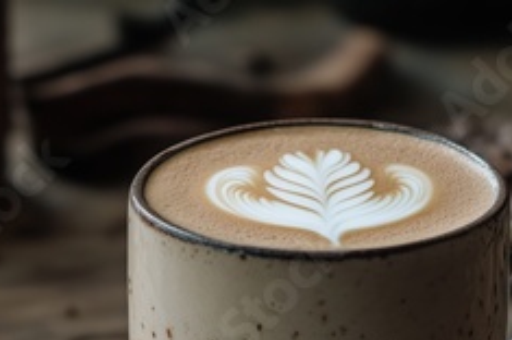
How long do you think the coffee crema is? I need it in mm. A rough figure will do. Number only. 80
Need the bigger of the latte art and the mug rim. mug rim
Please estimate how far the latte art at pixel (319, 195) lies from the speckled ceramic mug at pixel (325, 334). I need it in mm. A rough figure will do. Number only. 41
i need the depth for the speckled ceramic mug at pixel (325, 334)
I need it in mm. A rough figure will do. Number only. 570
